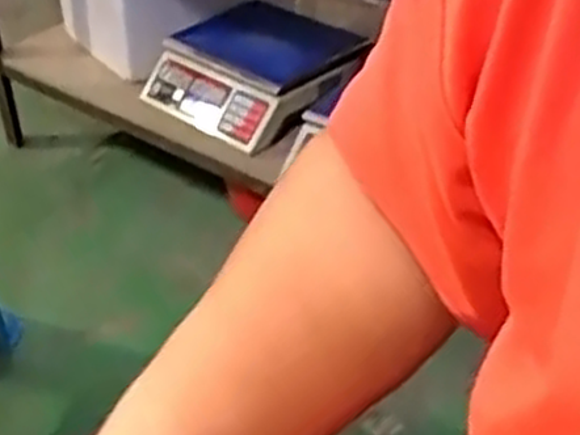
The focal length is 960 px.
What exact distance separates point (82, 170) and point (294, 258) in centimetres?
138.2

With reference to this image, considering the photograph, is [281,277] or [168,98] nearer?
[281,277]

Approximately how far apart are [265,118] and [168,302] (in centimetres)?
33.5

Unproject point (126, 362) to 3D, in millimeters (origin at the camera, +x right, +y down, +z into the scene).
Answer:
(-241, 214, 1421)

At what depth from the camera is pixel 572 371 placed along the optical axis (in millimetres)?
198

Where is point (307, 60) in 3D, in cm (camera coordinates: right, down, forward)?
(2.6, -22.9, 140.6)

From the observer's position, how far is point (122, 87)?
1480 millimetres

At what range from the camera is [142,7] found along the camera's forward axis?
4.696ft

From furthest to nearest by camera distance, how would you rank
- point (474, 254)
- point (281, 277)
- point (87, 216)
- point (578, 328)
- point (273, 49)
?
point (87, 216), point (273, 49), point (281, 277), point (474, 254), point (578, 328)

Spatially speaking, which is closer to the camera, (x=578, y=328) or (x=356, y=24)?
(x=578, y=328)

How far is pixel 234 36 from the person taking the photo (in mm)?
1447

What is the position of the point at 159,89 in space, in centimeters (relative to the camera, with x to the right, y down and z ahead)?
(-20.0, -19.6, 145.8)

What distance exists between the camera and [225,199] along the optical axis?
1.597m

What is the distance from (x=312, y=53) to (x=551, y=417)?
123.5cm

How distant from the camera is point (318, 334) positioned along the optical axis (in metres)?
0.332

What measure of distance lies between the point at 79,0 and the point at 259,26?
0.303 m

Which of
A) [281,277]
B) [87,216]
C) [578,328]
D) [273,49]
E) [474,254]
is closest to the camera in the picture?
[578,328]

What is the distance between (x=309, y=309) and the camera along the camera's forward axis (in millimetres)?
331

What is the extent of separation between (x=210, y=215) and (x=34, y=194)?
1.046 ft

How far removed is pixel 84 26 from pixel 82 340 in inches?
19.62

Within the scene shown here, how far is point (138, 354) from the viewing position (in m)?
1.433

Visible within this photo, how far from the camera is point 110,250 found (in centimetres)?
154.4

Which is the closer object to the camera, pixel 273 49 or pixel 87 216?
pixel 273 49
